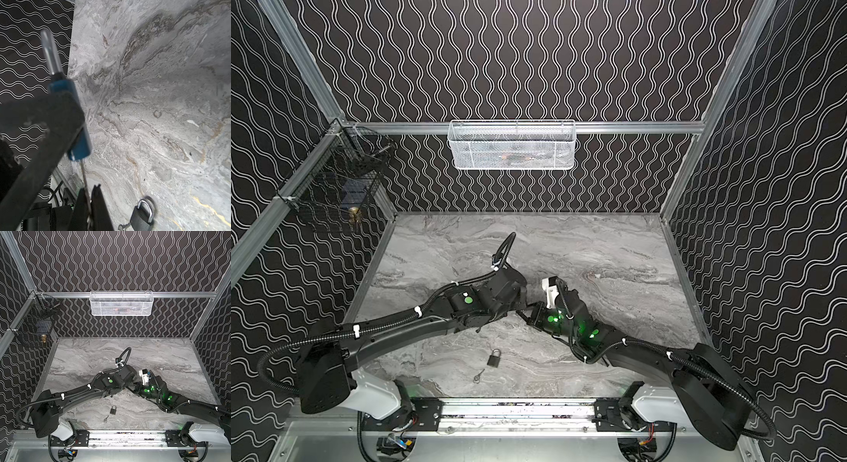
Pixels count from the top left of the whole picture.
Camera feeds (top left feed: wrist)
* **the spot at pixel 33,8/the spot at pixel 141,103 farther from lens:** The spot at pixel 33,8
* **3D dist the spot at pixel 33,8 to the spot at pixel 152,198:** 29.4 inches
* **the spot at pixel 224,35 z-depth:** 7.1 inches
